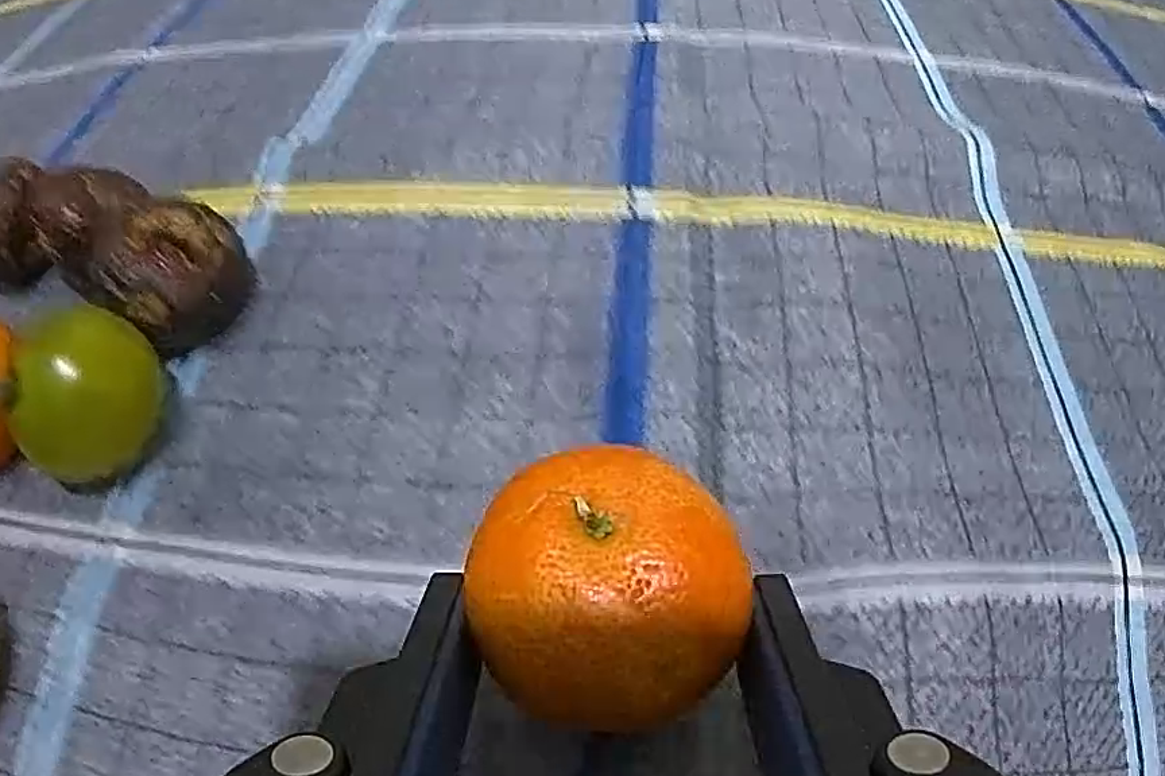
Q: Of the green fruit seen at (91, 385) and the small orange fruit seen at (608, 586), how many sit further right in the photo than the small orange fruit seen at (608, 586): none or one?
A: none
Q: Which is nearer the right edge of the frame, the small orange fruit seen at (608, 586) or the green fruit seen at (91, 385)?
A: the small orange fruit
